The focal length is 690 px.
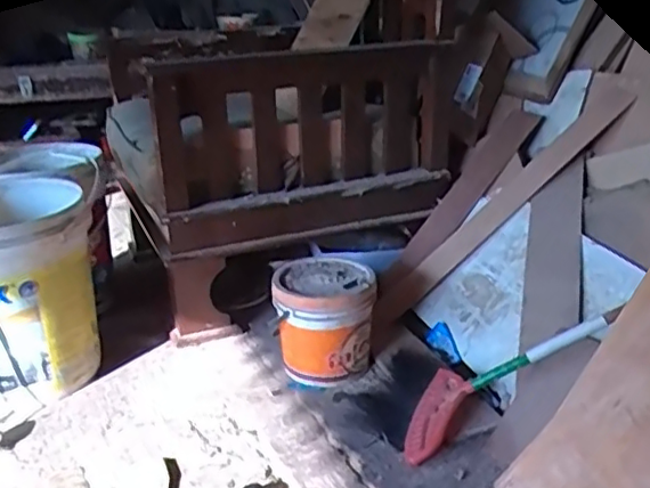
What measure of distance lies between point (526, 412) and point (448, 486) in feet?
0.581

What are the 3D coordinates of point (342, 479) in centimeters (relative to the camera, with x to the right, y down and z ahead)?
(2.9, 38.1, 110.9)

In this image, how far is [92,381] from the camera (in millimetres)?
1380

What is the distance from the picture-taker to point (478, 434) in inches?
45.12

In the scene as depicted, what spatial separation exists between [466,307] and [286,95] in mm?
590

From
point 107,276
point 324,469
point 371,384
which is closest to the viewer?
point 324,469

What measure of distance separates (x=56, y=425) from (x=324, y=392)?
1.618 feet

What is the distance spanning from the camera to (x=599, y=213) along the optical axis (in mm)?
1359

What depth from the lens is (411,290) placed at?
1.522m

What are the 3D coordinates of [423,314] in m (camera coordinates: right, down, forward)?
(0.214, 0.152, 1.490)

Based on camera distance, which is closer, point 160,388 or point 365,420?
point 365,420

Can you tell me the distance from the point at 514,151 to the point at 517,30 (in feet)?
1.112

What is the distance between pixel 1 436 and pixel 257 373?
1.571 feet

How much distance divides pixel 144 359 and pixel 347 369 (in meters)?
0.445

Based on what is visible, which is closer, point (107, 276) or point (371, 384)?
point (371, 384)

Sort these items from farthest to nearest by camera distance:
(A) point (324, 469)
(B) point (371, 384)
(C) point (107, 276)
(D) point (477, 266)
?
(C) point (107, 276)
(D) point (477, 266)
(B) point (371, 384)
(A) point (324, 469)

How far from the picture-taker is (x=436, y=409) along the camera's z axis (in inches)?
46.93

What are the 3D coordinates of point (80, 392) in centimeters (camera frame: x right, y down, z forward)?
(-47.8, 29.1, 134.1)

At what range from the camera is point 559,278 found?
4.225 ft

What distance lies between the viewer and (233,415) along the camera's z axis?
4.153 ft

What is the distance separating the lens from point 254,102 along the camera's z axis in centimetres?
143.2

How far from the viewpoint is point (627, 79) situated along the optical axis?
1470 millimetres

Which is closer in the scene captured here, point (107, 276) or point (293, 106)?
point (293, 106)
